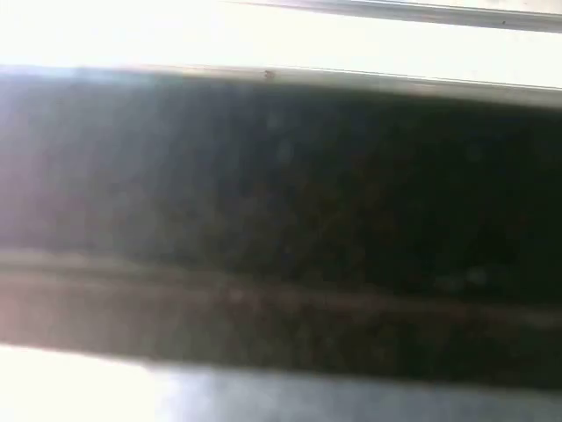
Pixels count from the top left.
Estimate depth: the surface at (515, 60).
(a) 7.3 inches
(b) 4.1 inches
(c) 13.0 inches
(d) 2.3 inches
(a) 7.3 inches
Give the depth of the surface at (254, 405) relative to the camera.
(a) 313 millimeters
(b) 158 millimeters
(b) 158 millimeters
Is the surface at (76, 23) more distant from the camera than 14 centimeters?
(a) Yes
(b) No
(a) Yes
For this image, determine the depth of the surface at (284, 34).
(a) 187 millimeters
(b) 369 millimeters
(a) 187 millimeters
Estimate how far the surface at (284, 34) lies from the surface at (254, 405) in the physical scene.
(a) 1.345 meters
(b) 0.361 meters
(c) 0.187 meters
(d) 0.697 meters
(c) 0.187 meters
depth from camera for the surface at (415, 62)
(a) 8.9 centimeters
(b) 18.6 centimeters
(b) 18.6 centimeters
